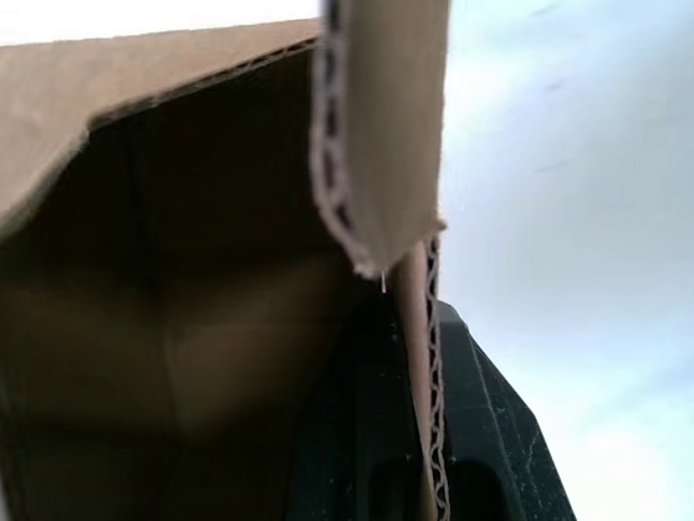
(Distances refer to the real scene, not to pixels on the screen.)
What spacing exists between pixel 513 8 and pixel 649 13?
0.152 feet

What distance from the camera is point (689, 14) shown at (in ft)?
0.537

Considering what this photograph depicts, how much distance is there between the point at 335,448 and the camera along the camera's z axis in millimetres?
60

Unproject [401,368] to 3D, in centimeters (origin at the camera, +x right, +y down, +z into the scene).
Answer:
(0.7, 1.5, 6.8)

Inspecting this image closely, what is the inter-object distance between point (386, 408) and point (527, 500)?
0.019m

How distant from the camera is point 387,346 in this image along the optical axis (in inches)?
2.77

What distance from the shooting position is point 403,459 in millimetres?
58

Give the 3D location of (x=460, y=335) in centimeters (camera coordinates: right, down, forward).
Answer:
(1.6, 1.1, 7.0)

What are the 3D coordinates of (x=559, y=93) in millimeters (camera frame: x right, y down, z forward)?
(72, -57, 166)

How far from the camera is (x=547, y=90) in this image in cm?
16.6

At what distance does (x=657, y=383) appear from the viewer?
0.167 m

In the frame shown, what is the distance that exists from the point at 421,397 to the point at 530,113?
133 millimetres

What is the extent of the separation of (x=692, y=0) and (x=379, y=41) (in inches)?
6.86

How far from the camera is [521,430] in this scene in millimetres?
62

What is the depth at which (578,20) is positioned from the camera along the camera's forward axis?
16.4cm

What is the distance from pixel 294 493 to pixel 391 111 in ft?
0.145

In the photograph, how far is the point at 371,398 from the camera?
0.209 ft
